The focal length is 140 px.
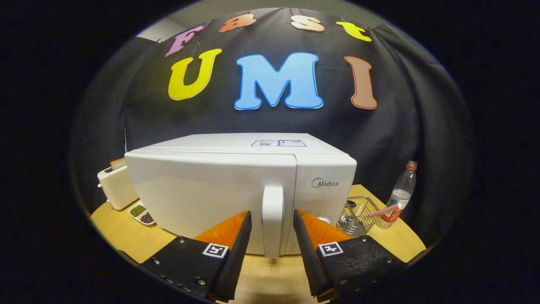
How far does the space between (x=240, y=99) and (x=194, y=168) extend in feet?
1.498

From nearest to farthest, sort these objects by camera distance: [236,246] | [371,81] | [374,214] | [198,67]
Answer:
1. [236,246]
2. [374,214]
3. [371,81]
4. [198,67]

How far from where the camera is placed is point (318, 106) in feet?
1.546

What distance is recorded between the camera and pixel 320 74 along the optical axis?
43.0cm

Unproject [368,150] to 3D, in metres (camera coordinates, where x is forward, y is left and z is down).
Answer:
(0.481, -0.395, -0.032)

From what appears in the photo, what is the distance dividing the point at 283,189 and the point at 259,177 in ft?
0.096

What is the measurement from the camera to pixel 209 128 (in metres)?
0.533

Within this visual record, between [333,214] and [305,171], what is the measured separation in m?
0.086

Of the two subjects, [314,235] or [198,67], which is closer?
[314,235]

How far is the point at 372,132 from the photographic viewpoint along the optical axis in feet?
1.508

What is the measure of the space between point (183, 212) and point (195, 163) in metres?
0.108

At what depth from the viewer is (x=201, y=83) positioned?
475 millimetres

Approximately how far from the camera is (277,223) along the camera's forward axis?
0.124 m

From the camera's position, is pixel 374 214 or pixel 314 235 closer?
pixel 314 235

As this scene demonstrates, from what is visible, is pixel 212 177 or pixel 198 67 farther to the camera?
pixel 198 67

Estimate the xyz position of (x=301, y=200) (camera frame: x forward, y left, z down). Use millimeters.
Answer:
(145, -31, 54)

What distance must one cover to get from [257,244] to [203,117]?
565 millimetres

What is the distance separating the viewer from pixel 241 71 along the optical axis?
46.0 cm

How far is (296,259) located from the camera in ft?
0.650

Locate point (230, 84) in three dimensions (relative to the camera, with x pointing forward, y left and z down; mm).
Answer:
(480, 180, -347)

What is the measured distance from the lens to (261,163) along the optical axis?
0.441 ft

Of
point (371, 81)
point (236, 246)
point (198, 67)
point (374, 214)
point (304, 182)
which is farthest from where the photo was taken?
point (198, 67)

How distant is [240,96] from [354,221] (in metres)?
0.596
